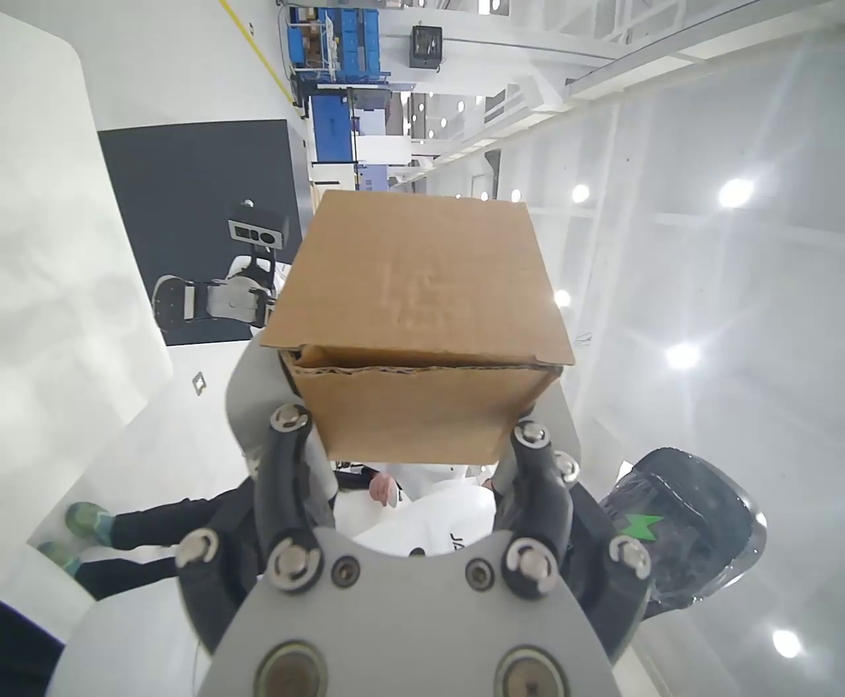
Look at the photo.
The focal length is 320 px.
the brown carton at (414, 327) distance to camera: 8.2 centimetres
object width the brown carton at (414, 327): 7.9 centimetres
